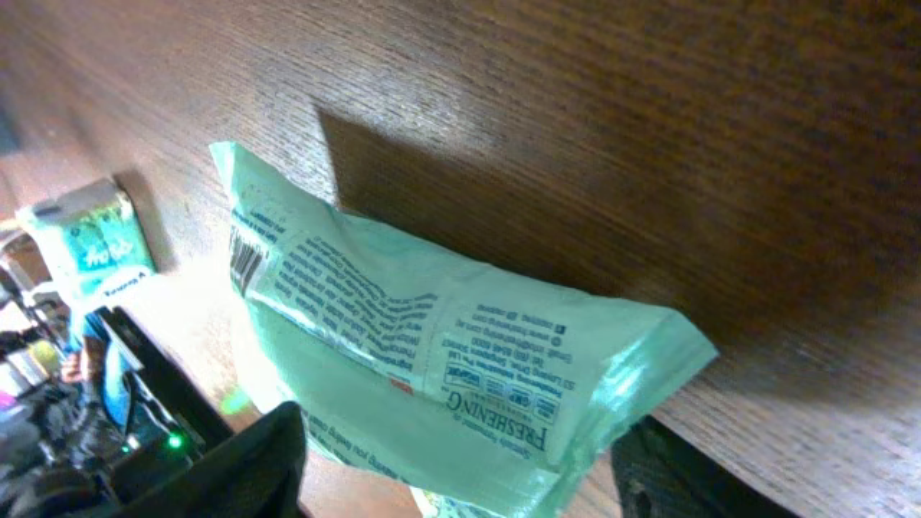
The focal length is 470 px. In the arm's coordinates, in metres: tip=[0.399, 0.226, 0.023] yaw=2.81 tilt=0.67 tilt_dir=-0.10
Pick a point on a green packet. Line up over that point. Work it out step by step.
Green packet: at (468, 373)
Spot straight below the gripper: (455, 428)
Error right in the picture ≈ -0.001 m
Error up in the picture ≈ 0.011 m
Picture right, in the arm's axes = (cos(yaw), sin(yaw)) = (cos(2.81), sin(2.81)) = (-0.946, 0.326)
Picture up, in the arm's axes = (-sin(yaw), cos(yaw)) = (-0.326, -0.946)
Move = error right * picture right + error up * picture up = -0.001 * (-0.946, 0.326) + 0.011 * (-0.326, -0.946) = (-0.003, -0.011) m
New position = tip + move = (0.399, 0.226) + (-0.003, -0.011) = (0.396, 0.215) m
Distance to move = sqrt((-0.003)^2 + (-0.011)^2) = 0.011 m
Lined up to begin with (within 0.02 m)? 0.011 < 0.02, so yes
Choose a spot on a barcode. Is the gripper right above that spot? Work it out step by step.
Barcode: at (248, 253)
Spot straight below the gripper: (455, 428)
Error right in the picture ≈ -0.069 m
Error up in the picture ≈ 0.014 m
Picture right, in the arm's axes = (cos(yaw), sin(yaw)) = (cos(2.81), sin(2.81)) = (-0.946, 0.326)
Picture up, in the arm's axes = (-sin(yaw), cos(yaw)) = (-0.326, -0.946)
Move = error right * picture right + error up * picture up = -0.069 * (-0.946, 0.326) + 0.014 * (-0.326, -0.946) = (0.061, -0.036) m
New position = tip + move = (0.399, 0.226) + (0.061, -0.036) = (0.460, 0.190) m
Distance to move = sqrt(0.061^2 + (-0.036)^2) = 0.071 m
Lined up (within 0.02 m)? 0.071 >= 0.02, so no
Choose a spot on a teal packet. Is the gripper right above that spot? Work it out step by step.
Teal packet: at (81, 225)
Spot straight below the gripper: (455, 428)
Error right in the picture ≈ -0.284 m
Error up in the picture ≈ -0.052 m (measured in the arm's xy plane; from this camera angle, the point appears above the landing spot)
Picture right, in the arm's axes = (cos(yaw), sin(yaw)) = (cos(2.81), sin(2.81)) = (-0.946, 0.326)
Picture up, in the arm's axes = (-sin(yaw), cos(yaw)) = (-0.326, -0.946)
Move = error right * picture right + error up * picture up = -0.284 * (-0.946, 0.326) + (-0.052) * (-0.326, -0.946) = (0.286, -0.043) m
New position = tip + move = (0.399, 0.226) + (0.286, -0.043) = (0.685, 0.183) m
Distance to move = sqrt(0.286^2 + (-0.043)^2) = 0.289 m
Lined up (within 0.02 m)? 0.289 >= 0.02, so no
